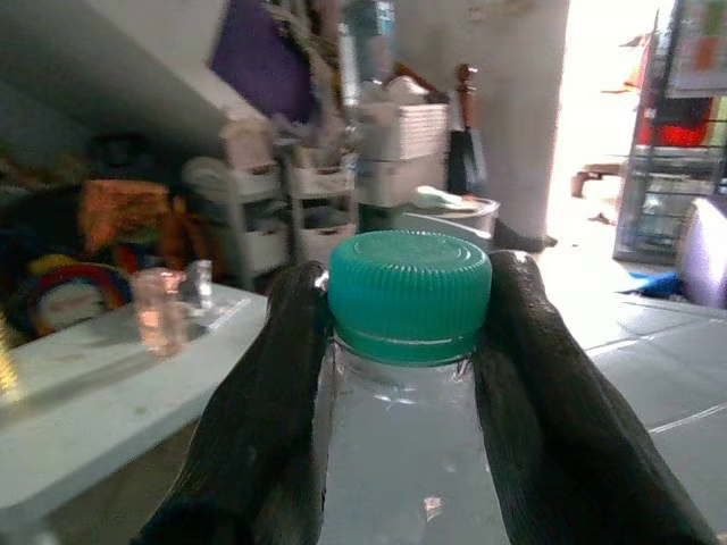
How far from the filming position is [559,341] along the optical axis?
2.67 inches

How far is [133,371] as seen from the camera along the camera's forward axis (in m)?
0.924

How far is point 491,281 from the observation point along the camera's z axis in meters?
0.081

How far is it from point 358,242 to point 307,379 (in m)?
0.031

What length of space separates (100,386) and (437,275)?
988 millimetres

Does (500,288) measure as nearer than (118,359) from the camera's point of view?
Yes

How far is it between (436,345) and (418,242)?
0.076 feet

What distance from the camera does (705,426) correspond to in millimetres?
383

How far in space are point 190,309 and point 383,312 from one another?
109.4 cm

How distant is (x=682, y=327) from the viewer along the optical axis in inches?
21.38

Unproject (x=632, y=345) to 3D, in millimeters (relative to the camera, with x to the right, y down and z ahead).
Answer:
(300, 87, 512)

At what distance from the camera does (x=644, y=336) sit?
0.529m

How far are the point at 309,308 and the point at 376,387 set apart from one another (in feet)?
0.081

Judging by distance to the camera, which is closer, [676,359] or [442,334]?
[442,334]

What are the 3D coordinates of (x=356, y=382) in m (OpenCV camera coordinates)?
(-0.002, 0.023, 0.094)

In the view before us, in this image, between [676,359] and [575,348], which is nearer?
[575,348]

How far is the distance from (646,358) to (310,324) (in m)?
0.519

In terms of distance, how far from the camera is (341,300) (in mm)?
80

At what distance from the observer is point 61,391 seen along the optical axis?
876 millimetres

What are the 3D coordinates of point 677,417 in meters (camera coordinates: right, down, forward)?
(0.270, 0.128, 0.395)

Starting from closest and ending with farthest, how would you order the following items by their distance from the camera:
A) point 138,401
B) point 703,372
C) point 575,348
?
point 575,348 < point 703,372 < point 138,401

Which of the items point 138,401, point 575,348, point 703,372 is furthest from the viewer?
point 138,401

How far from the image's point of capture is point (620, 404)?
63mm
